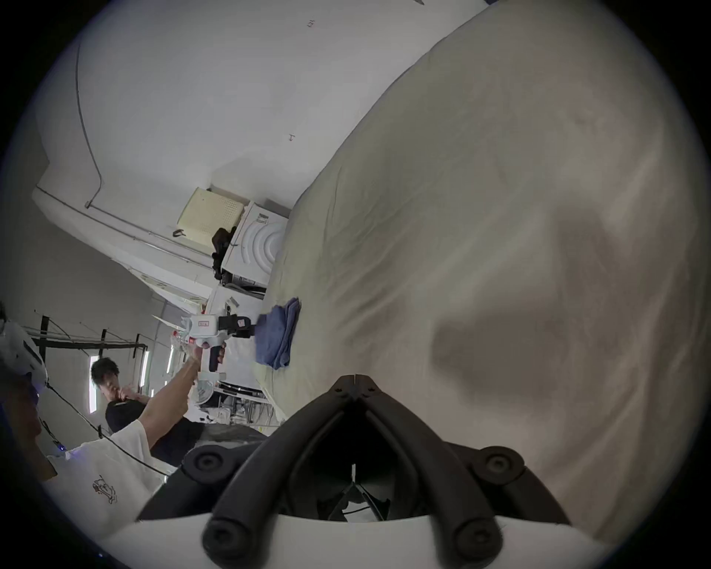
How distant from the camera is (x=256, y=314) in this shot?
1193mm

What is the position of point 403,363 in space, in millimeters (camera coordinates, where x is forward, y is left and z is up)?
(174, -42, -69)

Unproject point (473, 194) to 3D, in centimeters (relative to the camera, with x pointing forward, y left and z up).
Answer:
(15.9, -10.6, 8.2)

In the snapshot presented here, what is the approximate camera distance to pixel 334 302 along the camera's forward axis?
0.329m

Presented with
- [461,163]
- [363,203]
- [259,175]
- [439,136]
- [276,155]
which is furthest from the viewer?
[259,175]

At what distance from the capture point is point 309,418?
6.8 cm

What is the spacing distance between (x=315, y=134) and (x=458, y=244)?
114.3cm

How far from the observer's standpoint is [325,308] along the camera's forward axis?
35.2 cm

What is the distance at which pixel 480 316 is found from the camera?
5.05 inches

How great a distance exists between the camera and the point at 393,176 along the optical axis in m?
0.295

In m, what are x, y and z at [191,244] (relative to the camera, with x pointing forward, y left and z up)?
(1.685, 1.662, 0.411)

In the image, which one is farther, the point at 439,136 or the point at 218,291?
the point at 218,291

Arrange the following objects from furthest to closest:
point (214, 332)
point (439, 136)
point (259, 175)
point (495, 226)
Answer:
point (259, 175) → point (214, 332) → point (439, 136) → point (495, 226)

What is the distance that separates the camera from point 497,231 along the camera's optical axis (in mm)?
132

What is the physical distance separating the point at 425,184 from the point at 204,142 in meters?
1.551

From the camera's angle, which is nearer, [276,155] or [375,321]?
[375,321]

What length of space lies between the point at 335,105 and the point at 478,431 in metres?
1.182

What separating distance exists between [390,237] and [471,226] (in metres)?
0.111

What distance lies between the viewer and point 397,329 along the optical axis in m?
0.194

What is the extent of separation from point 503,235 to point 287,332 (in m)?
0.449

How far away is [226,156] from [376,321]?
60.60 inches

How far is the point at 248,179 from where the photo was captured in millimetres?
1294

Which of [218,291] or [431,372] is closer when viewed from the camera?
[431,372]
